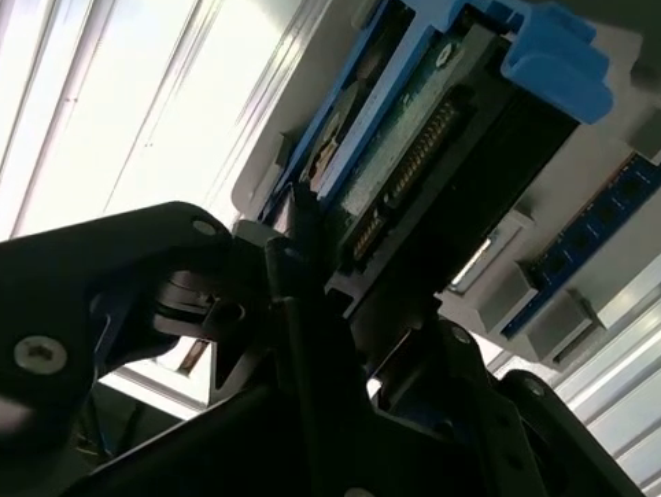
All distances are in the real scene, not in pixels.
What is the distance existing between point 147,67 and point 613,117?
0.708ft

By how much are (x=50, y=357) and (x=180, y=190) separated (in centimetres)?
22.6

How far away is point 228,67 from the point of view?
0.255 m

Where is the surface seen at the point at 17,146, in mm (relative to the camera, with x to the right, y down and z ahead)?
(-161, -53, 275)

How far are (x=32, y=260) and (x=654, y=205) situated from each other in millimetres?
282

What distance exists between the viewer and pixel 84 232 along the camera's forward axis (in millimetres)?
91

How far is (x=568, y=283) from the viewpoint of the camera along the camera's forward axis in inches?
11.56

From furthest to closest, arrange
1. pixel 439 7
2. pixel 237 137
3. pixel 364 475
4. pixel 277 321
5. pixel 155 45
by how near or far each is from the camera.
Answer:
pixel 237 137 → pixel 155 45 → pixel 439 7 → pixel 277 321 → pixel 364 475

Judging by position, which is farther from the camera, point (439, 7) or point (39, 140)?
point (39, 140)

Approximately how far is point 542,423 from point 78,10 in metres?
0.250

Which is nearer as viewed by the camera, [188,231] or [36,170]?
[188,231]

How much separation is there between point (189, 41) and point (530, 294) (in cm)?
20.5

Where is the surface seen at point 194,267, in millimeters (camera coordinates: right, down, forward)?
(-26, 4, 102)

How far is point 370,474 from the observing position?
0.069 meters

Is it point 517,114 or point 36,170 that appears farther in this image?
point 36,170

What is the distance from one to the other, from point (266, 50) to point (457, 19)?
145mm

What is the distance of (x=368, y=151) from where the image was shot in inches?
5.68

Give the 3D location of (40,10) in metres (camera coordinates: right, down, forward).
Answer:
(-0.131, -0.108, 0.244)

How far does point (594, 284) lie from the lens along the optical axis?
295mm

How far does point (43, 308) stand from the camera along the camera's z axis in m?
0.073

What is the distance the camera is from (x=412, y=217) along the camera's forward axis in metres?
0.109

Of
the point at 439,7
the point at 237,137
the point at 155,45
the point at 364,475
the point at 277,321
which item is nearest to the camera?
the point at 364,475

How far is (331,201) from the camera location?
0.500ft
